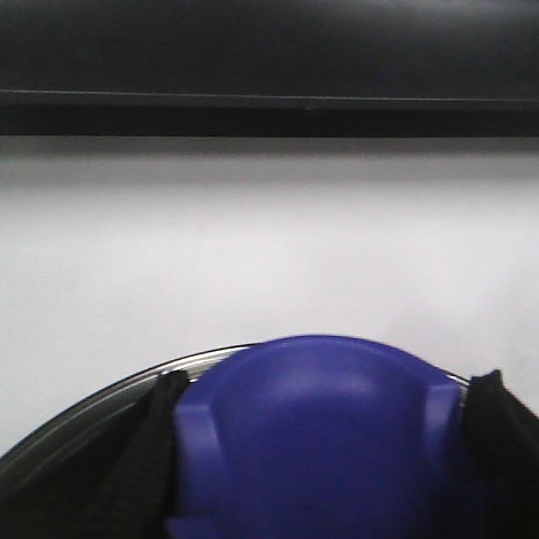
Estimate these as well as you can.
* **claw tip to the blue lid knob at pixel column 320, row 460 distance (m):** 0.011
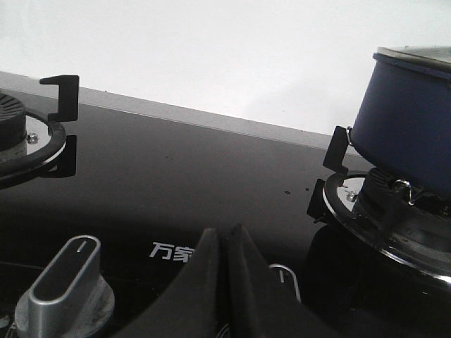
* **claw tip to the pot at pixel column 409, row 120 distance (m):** 0.205
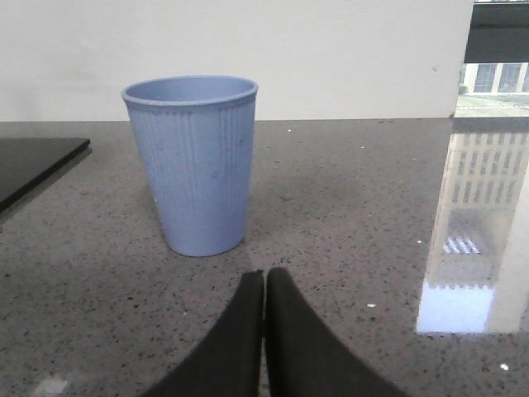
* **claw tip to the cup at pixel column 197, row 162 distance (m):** 0.132
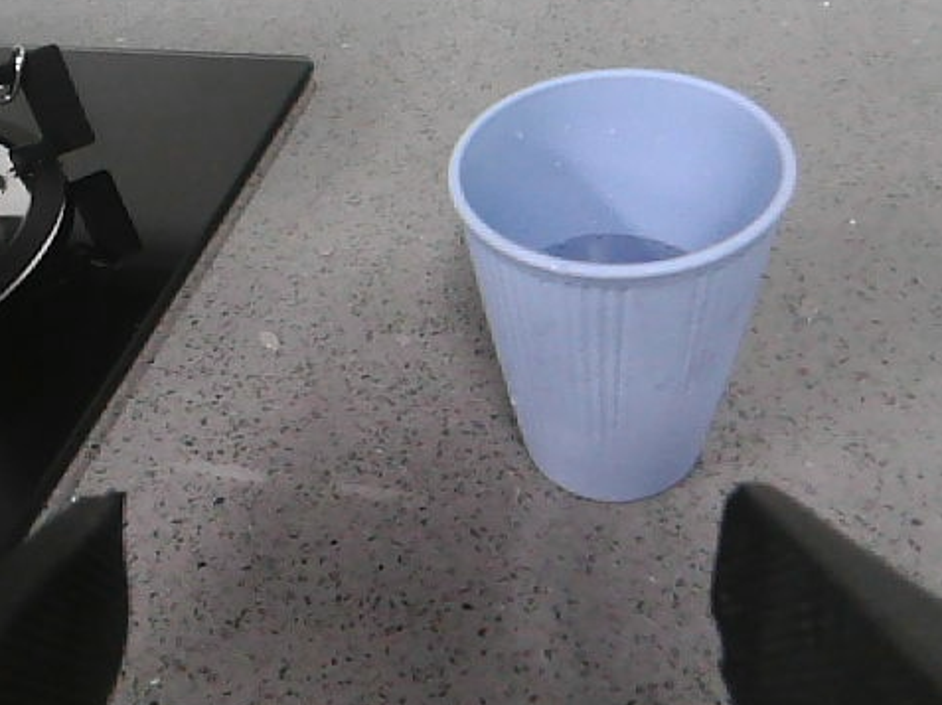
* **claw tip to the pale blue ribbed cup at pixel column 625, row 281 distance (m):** 0.107
